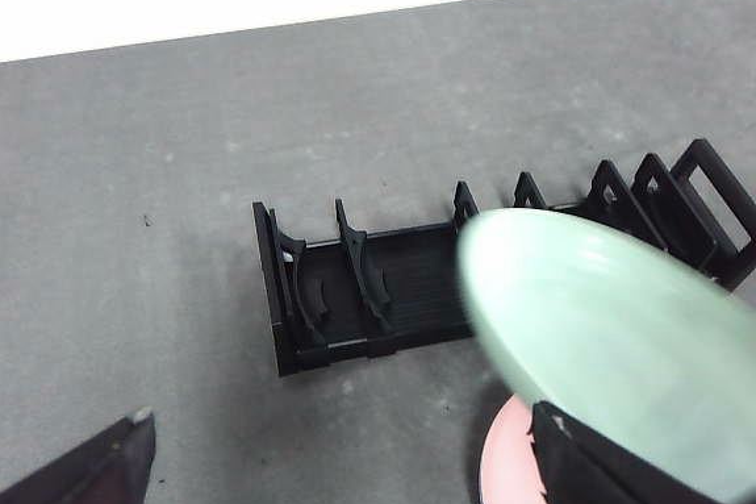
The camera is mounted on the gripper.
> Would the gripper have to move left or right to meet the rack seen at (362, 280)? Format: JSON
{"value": "right"}
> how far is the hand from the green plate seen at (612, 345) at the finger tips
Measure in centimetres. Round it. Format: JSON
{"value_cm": 26}
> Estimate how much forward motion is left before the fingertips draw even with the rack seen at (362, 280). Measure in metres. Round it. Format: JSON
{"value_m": 0.37}
